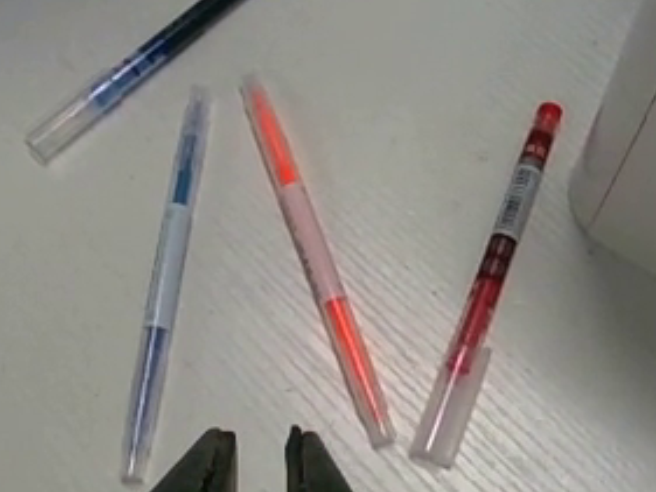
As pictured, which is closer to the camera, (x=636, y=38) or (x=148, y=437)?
(x=636, y=38)

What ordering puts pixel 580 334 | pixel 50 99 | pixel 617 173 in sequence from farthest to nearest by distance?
1. pixel 50 99
2. pixel 580 334
3. pixel 617 173

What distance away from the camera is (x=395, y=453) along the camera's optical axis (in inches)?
11.90

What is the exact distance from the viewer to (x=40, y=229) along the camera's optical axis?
1.133ft

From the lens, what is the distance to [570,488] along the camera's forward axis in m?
0.295

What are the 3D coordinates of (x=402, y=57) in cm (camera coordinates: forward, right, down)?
(37.0, 2.9, -7.3)

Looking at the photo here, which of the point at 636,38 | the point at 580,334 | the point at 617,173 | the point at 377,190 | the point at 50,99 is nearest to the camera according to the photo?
the point at 636,38

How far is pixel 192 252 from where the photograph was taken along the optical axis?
33.8 cm

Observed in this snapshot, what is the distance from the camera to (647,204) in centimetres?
29.4

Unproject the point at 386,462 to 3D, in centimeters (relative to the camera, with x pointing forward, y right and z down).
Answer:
(30.1, 2.0, 7.3)

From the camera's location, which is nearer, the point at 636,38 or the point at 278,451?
the point at 636,38

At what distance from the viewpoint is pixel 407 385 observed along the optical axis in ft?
1.025

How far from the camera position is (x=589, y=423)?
0.996 feet

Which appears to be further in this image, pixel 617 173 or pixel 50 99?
pixel 50 99

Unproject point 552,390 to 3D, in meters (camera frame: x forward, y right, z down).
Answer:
(0.309, 0.076, 0.049)

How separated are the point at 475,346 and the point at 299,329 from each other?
61mm

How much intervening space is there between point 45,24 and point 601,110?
0.228 meters

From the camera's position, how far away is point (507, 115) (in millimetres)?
356

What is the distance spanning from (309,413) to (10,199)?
14.4 cm

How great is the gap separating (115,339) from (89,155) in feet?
0.256

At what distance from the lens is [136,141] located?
36.0 centimetres

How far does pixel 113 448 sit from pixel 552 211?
17.8cm

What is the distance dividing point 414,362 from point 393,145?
0.086 m
